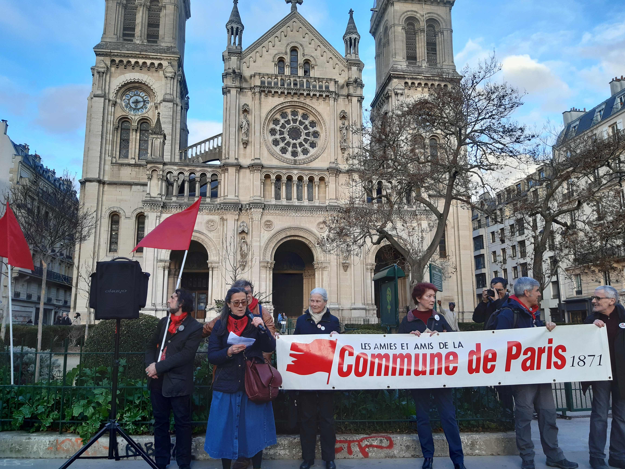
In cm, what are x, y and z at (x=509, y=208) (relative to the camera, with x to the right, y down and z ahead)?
(962, -126, 2300)

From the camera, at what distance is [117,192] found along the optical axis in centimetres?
3167

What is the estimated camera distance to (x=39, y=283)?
4203 centimetres

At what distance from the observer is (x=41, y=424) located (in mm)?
6386

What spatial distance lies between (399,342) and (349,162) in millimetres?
26271

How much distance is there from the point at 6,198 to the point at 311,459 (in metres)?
14.3

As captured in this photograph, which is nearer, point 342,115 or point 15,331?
point 15,331

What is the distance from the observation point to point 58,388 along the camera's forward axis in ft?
21.3

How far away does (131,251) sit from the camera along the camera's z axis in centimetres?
2938

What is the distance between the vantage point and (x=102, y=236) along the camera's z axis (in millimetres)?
30844

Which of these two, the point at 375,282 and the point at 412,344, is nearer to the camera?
the point at 412,344

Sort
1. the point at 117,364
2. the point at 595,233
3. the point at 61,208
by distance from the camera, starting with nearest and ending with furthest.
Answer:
the point at 117,364, the point at 595,233, the point at 61,208

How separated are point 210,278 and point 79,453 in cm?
2406

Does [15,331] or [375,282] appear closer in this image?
[15,331]

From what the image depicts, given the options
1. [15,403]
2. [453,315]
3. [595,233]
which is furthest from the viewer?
[595,233]

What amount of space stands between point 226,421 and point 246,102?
94.4 ft

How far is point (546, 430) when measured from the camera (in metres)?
5.72

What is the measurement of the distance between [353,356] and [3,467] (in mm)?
4426

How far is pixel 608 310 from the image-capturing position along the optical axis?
5.90 meters

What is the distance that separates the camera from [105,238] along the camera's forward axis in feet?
102

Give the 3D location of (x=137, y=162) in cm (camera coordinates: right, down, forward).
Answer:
(-1199, -496, 3234)

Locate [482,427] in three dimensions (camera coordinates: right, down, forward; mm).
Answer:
(2378, 2689, 6574)

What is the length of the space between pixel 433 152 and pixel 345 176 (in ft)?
19.4
